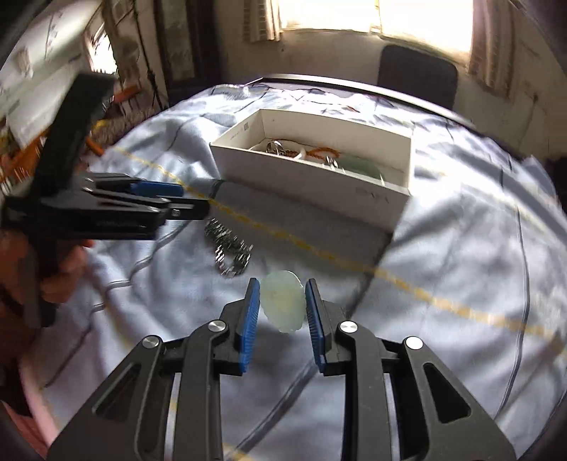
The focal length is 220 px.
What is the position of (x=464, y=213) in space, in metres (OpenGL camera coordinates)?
(0.182, 0.019, -0.159)

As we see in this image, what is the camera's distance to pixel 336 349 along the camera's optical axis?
0.070m

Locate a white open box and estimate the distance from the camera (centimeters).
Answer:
(308, 184), 17.2 centimeters

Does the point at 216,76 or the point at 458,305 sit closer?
the point at 458,305

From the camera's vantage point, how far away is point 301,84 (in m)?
0.479

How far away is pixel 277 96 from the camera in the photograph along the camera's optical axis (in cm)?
36.7

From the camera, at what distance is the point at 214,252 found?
0.172 m

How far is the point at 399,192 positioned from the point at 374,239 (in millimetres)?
45

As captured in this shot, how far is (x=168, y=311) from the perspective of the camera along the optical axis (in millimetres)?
141

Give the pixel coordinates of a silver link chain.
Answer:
(230, 248)

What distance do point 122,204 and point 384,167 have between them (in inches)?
9.57

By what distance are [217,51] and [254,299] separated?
1756mm

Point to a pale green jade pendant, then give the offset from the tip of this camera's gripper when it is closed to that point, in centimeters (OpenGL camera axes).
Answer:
(283, 305), offset (0.0, -0.5, 0.9)

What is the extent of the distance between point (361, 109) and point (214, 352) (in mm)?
430

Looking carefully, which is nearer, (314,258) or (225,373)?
(225,373)

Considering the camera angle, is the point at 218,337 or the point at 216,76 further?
the point at 216,76

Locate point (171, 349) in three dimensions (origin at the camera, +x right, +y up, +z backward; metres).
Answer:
(-0.042, -0.045, -0.067)

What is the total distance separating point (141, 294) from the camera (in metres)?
0.150

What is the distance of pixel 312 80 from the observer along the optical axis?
47.1 centimetres

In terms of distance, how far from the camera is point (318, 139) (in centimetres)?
23.7
